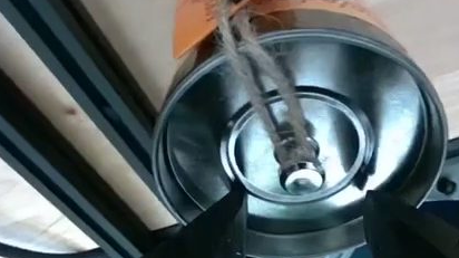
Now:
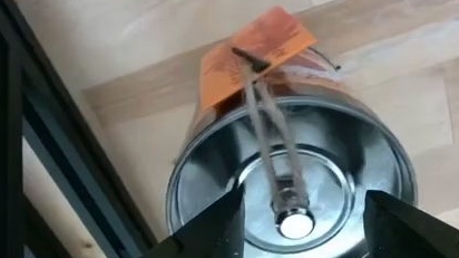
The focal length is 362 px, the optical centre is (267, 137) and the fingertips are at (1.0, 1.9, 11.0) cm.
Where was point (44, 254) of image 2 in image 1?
[15, 120]
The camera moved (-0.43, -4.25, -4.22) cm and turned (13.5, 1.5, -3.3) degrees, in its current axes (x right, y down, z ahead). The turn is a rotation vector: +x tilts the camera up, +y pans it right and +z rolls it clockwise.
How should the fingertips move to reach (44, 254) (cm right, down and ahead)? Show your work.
In image 1: (15, 120)
Lens distortion: small
Corrected for the turn = (15, 120) rotated by (-13.5, -1.5, 3.3) degrees = (-4, 191)
Shift in y = 191 − 254 = -63 px
Pixels from centre = 191 − 137 = 54 px
Depth = (focal length × move down − pixels from centre × move ahead) / shift = (362 × (-4.25) − 54 × (-4.22)) / (-63) = (-1538.5 − (-227.88)) / (-63) = -1310.62 / (-63) = 20.8 cm
Right of the camera ≈ -13.0 cm
Down from the camera ≈ 6.7 cm
From the fingertips = (right, down, depth) − fingertips = (-13.0, 6.7, 20.8) − (1.0, 1.9, 11.0) = (-14.0, 4.8, 9.8) cm
Between the fingers? no
